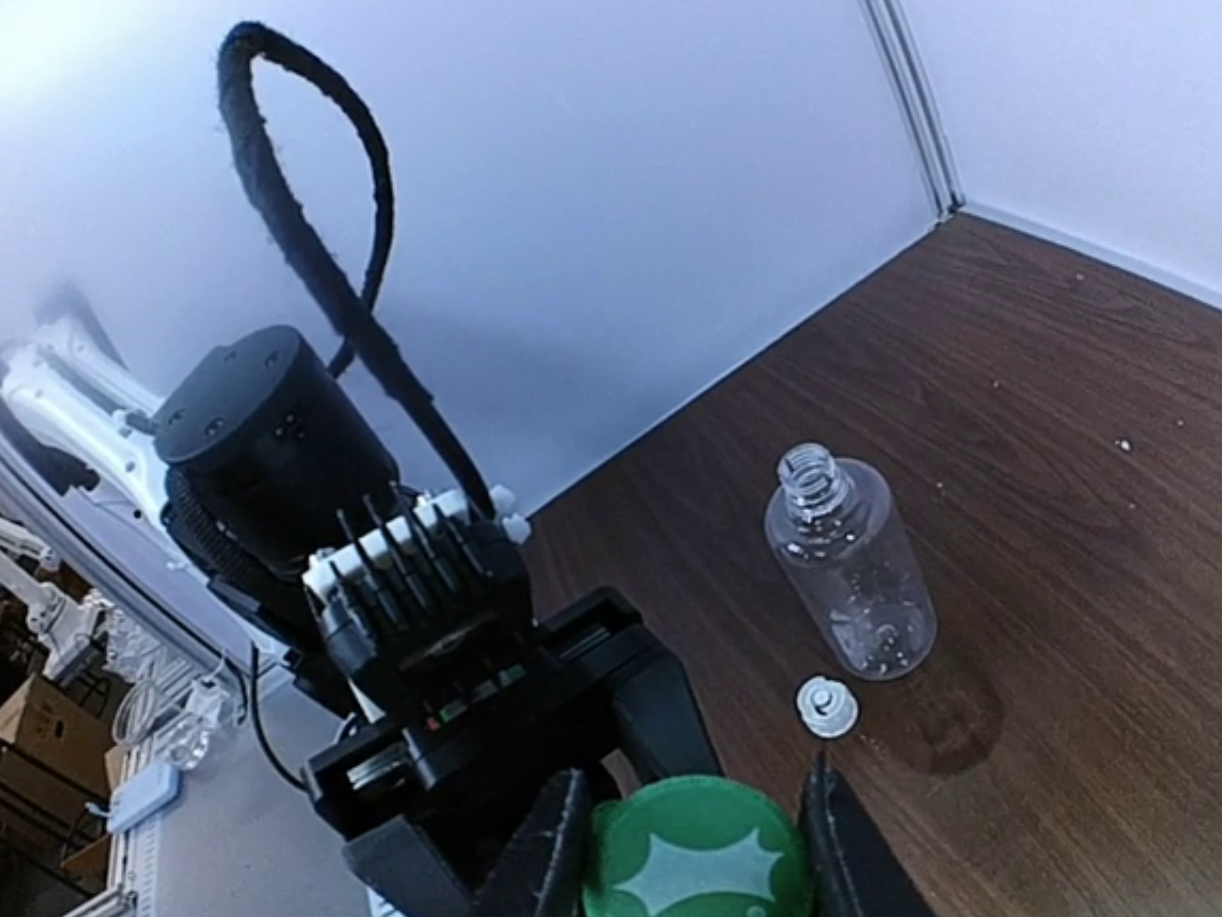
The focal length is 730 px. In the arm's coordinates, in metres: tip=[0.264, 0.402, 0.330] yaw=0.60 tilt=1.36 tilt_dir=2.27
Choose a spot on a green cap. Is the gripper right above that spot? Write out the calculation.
Green cap: pixel (698, 854)
Where the gripper would land: (694, 809)
Offset right in the picture ≈ 0.005 m
Offset up in the picture ≈ -0.010 m
Picture right, in the arm's axes = (cos(yaw), sin(yaw)) = (cos(0.60), sin(0.60)) = (0.825, 0.565)
Picture up, in the arm's axes = (-sin(yaw), cos(yaw)) = (-0.565, 0.825)
Move = offset right × picture right + offset up × picture up = 0.005 × (0.825, 0.565) + (-0.010) × (-0.565, 0.825) = (0.010, -0.005) m
Target = tip + move = (0.264, 0.402) + (0.010, -0.005) = (0.274, 0.397) m
Length of the move = √(0.010² + (-0.005)²) = 0.011 m
Lined up (within 0.02 m)? 0.011 < 0.02, so yes
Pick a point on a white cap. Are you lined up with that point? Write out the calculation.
White cap: pixel (826, 704)
Where the gripper would land: (694, 809)
Offset right in the picture ≈ -0.044 m (as if seen from straight overhead; perspective puts the point's pixel right of the landing spot)
Offset up in the picture ≈ 0.179 m
Picture right, in the arm's axes = (cos(yaw), sin(yaw)) = (cos(0.60), sin(0.60)) = (0.825, 0.565)
Picture up, in the arm's axes = (-sin(yaw), cos(yaw)) = (-0.565, 0.825)
Move = offset right × picture right + offset up × picture up = -0.044 × (0.825, 0.565) + 0.179 × (-0.565, 0.825) = (-0.137, 0.123) m
Target = tip + move = (0.264, 0.402) + (-0.137, 0.123) = (0.127, 0.525) m
Length of the move = √((-0.137)² + 0.123²) = 0.184 m
Lined up (within 0.02 m)? 0.184 ≥ 0.02, so no
